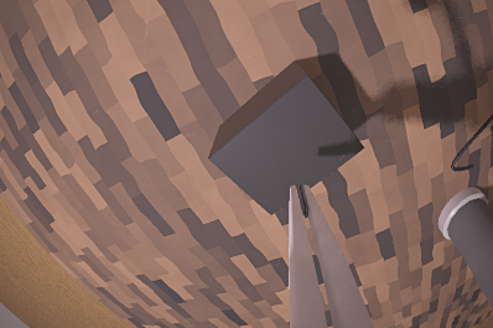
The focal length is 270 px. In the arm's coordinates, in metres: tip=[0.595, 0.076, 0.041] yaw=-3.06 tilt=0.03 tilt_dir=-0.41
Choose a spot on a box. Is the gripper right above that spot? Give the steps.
Box: at (282, 140)
Going straight down, the gripper lands at: (292, 157)
Gap right in the image: about -0.008 m
Gap up in the image: about 0.014 m
Image right, in the arm's axes = (cos(yaw), sin(yaw)) = (cos(-3.06), sin(-3.06)) = (-0.997, -0.082)
Image up, in the arm's axes = (-sin(yaw), cos(yaw)) = (0.082, -0.997)
Move = gap right * image right + gap up * image up = -0.008 * (-0.997, -0.082) + 0.014 * (0.082, -0.997) = (0.009, -0.013) m
Goal = tip + move = (0.595, 0.076) + (0.009, -0.013) = (0.604, 0.063) m
Distance to move = sqrt(0.009^2 + (-0.013)^2) = 0.016 m
Lined up (within 0.02 m)? 0.016 < 0.02, so yes
